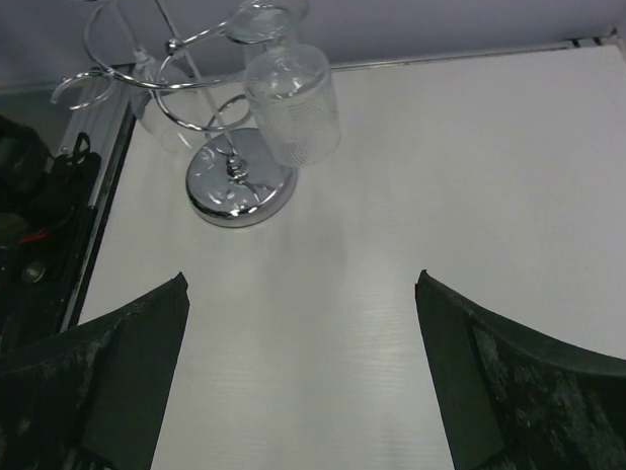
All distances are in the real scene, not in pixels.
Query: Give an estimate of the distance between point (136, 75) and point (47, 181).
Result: 186 millimeters
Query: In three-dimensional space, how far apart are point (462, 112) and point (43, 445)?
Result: 556 millimeters
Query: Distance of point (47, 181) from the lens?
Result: 491 millimeters
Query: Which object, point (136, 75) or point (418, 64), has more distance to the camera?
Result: point (418, 64)
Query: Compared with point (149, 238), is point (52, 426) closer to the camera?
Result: yes
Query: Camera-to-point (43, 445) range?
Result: 73 millimeters
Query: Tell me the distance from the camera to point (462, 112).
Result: 527 millimeters
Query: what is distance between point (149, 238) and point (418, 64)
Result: 453 millimeters
